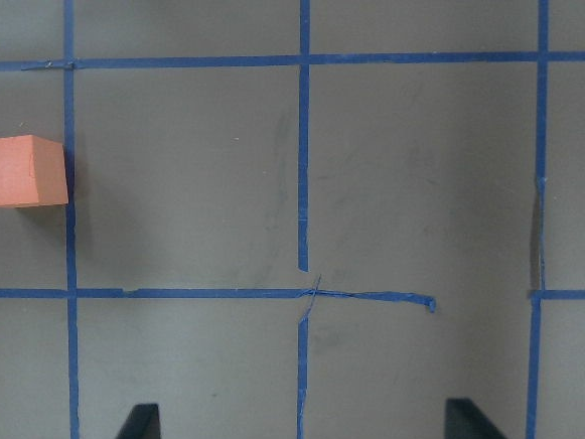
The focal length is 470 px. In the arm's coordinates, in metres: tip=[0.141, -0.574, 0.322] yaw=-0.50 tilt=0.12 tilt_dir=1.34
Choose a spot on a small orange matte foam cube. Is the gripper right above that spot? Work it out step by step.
Small orange matte foam cube: pixel (19, 168)
Going straight down, the gripper lands at: (289, 300)
Gap right in the image ≈ -0.246 m
Gap up in the image ≈ 0.133 m
Image right, in the arm's axes = (cos(yaw), sin(yaw)) = (cos(-0.50), sin(-0.50)) = (0.878, -0.479)
Image up, in the arm's axes = (-sin(yaw), cos(yaw)) = (0.479, 0.878)
Move = gap right * image right + gap up * image up = -0.246 * (0.878, -0.479) + 0.133 * (0.479, 0.878) = (-0.152, 0.235) m
Target = tip + move = (0.141, -0.574) + (-0.152, 0.235) = (-0.011, -0.339) m
Distance to move = sqrt((-0.152)^2 + 0.235^2) = 0.280 m
Lined up (within 0.02 m)? 0.280 >= 0.02, so no
